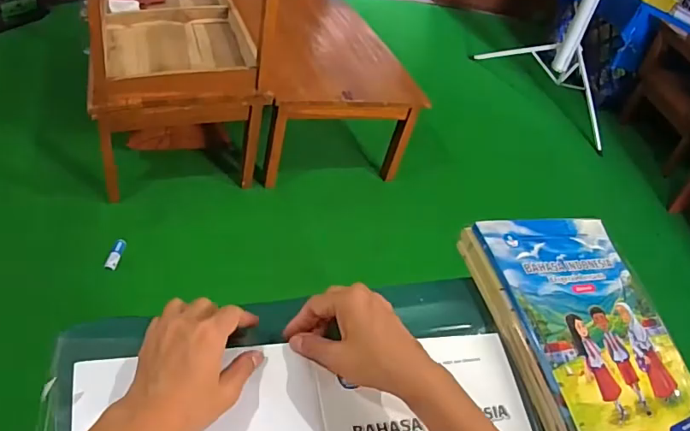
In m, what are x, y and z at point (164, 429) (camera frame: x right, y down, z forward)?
(-0.112, 0.133, 0.295)

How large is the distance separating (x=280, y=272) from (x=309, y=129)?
2.132ft

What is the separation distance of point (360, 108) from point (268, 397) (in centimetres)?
116.0

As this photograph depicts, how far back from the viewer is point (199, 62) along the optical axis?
1416 millimetres

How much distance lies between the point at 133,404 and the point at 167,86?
3.567 feet

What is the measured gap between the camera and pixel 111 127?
4.147 feet

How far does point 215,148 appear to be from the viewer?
1693 mm

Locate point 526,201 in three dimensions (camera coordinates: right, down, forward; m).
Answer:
(0.677, -0.070, 1.883)

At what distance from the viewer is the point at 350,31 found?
5.894ft

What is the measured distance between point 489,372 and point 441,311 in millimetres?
80

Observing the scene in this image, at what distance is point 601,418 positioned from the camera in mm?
422

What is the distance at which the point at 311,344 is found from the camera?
40.9 centimetres

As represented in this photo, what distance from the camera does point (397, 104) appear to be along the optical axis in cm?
154.5

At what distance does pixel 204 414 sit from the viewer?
329 millimetres

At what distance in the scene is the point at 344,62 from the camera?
1.64 metres

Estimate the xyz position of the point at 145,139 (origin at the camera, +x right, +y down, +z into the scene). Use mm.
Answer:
(-601, -250, 1531)
